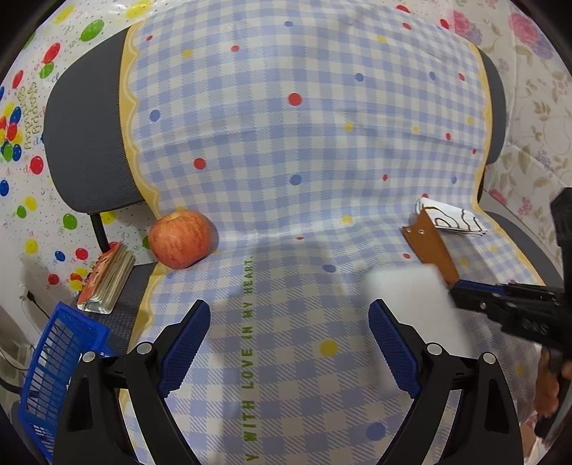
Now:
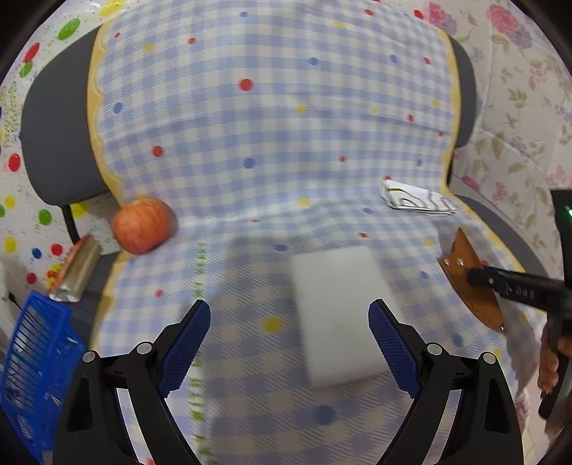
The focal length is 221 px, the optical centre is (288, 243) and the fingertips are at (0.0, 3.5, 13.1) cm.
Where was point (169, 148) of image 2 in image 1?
[212, 161]
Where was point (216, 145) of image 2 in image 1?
[263, 161]
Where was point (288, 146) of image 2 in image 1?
[334, 164]
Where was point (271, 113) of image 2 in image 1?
[320, 130]
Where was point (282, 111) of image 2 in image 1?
[330, 128]
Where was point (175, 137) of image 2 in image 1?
[219, 150]
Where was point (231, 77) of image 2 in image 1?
[279, 90]
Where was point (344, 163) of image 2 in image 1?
[387, 181]
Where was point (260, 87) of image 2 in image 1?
[309, 103]
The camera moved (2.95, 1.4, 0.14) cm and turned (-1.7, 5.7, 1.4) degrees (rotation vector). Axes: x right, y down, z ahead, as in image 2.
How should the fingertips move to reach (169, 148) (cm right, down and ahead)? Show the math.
In image 1: (212, 161)
Lens distortion: too large to triangulate
Estimated depth ~ 21.7 cm
Right of the camera ~ -14.0 cm
Down from the camera ~ -11.2 cm
From the fingertips = (right, down, depth) - fingertips = (-14.0, -11.2, 21.7) - (0.0, 3.5, 13.1) = (-14.0, -14.7, 8.6) cm
Between the fingers? no
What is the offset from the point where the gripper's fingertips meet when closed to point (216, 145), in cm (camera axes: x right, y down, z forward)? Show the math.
In image 1: (263, 161)
Lens distortion: too large to triangulate
Estimated depth ~ 23.0 cm
Right of the camera ~ -8.4 cm
Down from the camera ~ -11.4 cm
From the fingertips = (right, down, depth) - fingertips = (-8.4, -11.4, 23.0) - (0.0, 3.5, 13.1) = (-8.4, -14.9, 9.9) cm
Between the fingers? no
